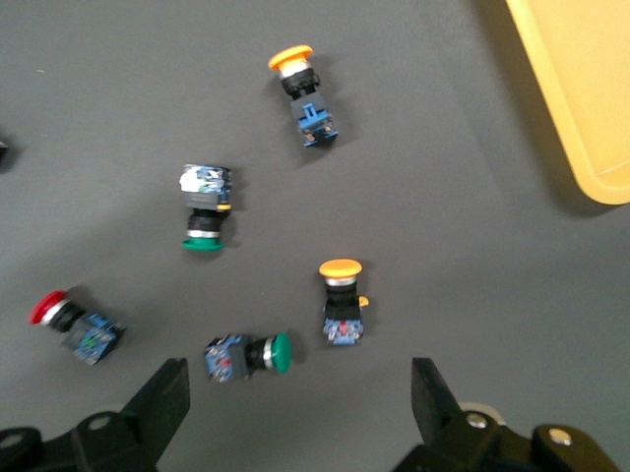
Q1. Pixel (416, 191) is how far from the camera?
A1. Approximately 14.0 inches.

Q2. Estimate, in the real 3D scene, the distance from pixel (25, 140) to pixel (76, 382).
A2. Approximately 10.1 inches.

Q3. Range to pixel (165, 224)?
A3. Approximately 14.7 inches.

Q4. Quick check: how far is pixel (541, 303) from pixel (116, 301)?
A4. Approximately 16.8 inches.

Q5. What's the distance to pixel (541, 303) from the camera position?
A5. Approximately 14.5 inches.

